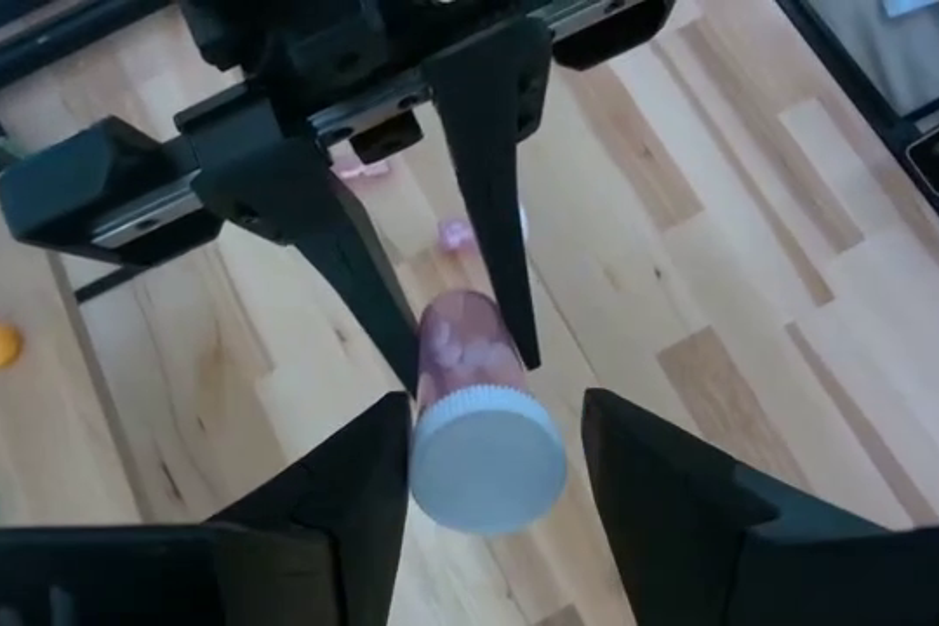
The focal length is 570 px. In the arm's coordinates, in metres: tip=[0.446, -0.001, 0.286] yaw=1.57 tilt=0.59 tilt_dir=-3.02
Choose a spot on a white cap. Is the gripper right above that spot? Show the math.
White cap: at (489, 456)
Going straight down, the gripper lands at: (497, 416)
Offset right in the image: about -0.002 m
Offset up in the image: about -0.007 m
Image right, in the arm's axes = (cos(yaw), sin(yaw)) = (cos(1.57), sin(1.57)) = (0.001, 1.000)
Image up, in the arm's axes = (-sin(yaw), cos(yaw)) = (-1.000, 0.001)
Move = offset right * image right + offset up * image up = -0.002 * (0.001, 1.000) + (-0.007) * (-1.000, 0.001) = (0.007, -0.002) m
New position = tip + move = (0.446, -0.001) + (0.007, -0.002) = (0.453, -0.003) m
Distance to move = sqrt(0.007^2 + (-0.002)^2) = 0.007 m
Lined up (within 0.02 m)? 0.007 < 0.02, so yes
